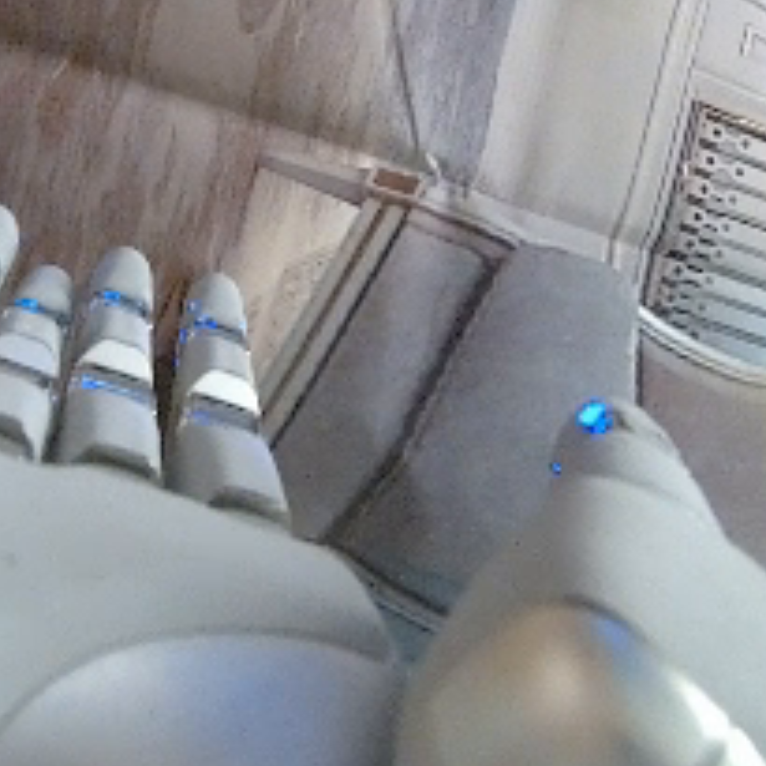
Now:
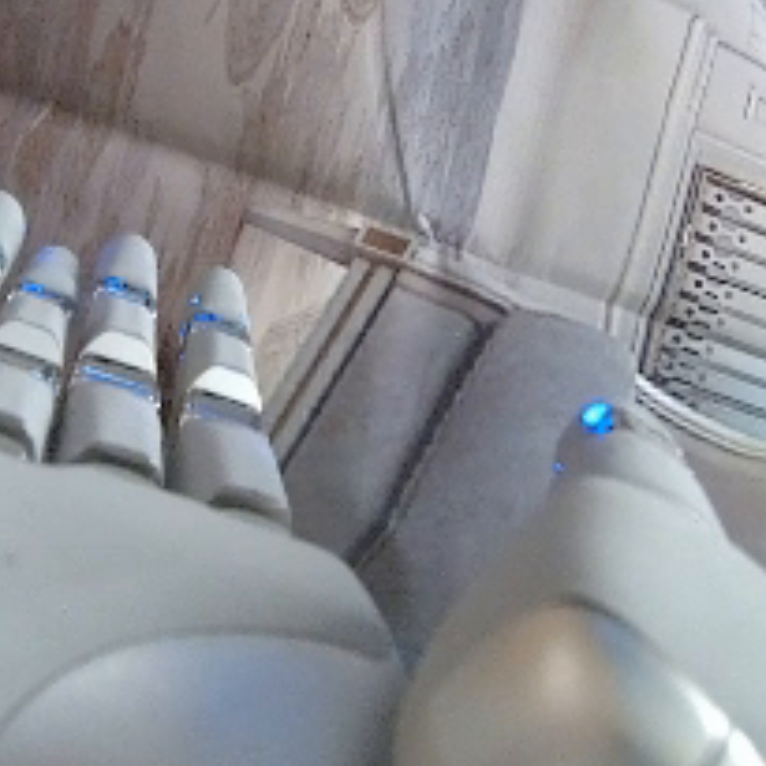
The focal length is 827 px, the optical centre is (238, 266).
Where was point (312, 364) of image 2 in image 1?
[327, 302]
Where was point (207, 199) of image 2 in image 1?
[223, 145]
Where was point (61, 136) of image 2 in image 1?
[80, 87]
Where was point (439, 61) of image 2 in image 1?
[444, 5]
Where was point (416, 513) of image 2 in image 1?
[430, 443]
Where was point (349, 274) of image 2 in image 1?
[361, 214]
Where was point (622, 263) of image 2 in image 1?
[623, 198]
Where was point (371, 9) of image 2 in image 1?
out of view
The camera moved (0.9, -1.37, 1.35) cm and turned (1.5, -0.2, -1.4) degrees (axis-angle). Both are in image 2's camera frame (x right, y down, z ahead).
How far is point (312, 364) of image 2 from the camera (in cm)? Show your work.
Same point in image 1: (327, 302)
Lens distortion: small, but non-square pixels can throw off triangulation
Depth by eye: about 36.2 cm
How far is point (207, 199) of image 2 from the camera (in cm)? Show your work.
Same point in image 1: (223, 145)
Lens distortion: small, but non-square pixels can throw off triangulation
Depth by eye: about 36.2 cm
